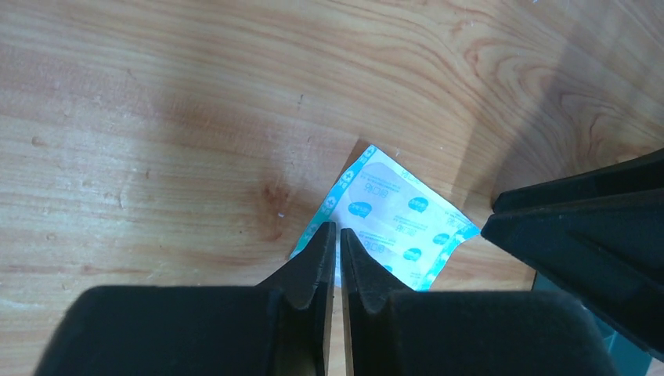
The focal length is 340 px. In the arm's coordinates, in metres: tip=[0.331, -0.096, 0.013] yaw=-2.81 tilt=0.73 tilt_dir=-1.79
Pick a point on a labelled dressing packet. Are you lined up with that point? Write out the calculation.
Labelled dressing packet: at (409, 225)
Spot straight below the gripper: (332, 230)
Error right in the picture ≈ 0.041 m
Error up in the picture ≈ -0.003 m
Picture right, in the arm's axes = (cos(yaw), sin(yaw)) = (cos(-2.81), sin(-2.81)) = (-0.946, -0.326)
Picture up, in the arm's axes = (-sin(yaw), cos(yaw)) = (0.326, -0.946)
Move = error right · picture right + error up · picture up = 0.041 · (-0.946, -0.326) + (-0.003) · (0.326, -0.946) = (-0.040, -0.011) m
New position = tip + move = (0.331, -0.096) + (-0.040, -0.011) = (0.291, -0.107) m
Length of the move = √((-0.040)² + (-0.011)²) = 0.041 m
Lined up (within 0.02 m)? 0.041 ≥ 0.02, so no
